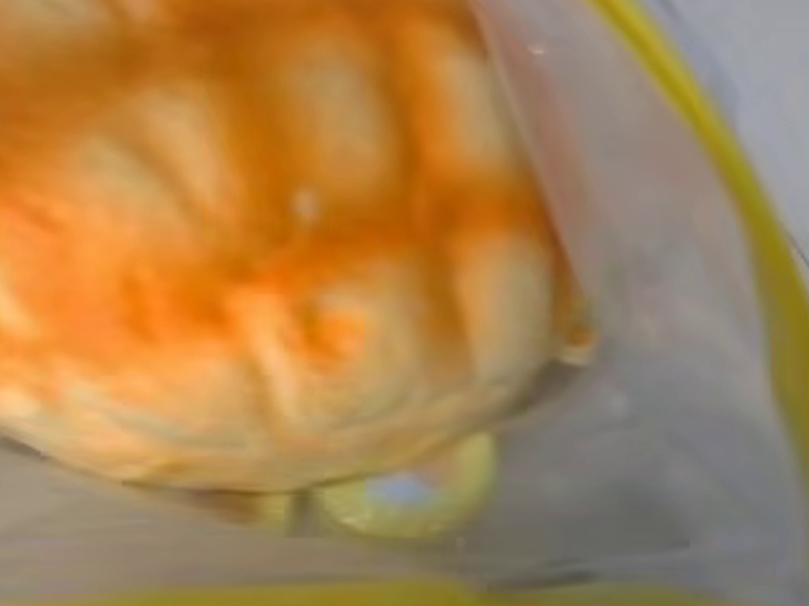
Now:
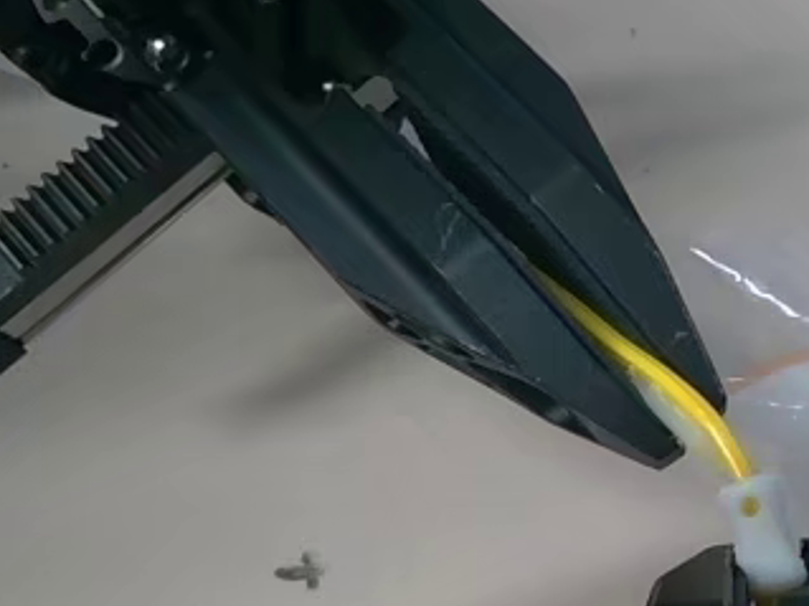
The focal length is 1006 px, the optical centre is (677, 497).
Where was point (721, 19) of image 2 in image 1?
out of view
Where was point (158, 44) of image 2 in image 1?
out of view
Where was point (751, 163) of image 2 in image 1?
out of view
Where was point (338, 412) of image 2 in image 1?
out of view
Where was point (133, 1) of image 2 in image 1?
out of view
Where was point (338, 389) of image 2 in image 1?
out of view
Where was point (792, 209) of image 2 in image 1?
out of view
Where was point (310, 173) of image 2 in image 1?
out of view
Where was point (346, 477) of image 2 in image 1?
out of view
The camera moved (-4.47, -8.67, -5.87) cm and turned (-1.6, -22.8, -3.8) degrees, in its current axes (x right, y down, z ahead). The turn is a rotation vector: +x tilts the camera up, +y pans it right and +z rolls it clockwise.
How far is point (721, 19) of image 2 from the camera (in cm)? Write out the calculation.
Match in image 1: out of view, so can't triangulate
Depth by eye ~ 26.3 cm
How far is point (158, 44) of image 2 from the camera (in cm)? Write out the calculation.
Match in image 1: out of view, so can't triangulate
Depth by eye ~ 11.1 cm
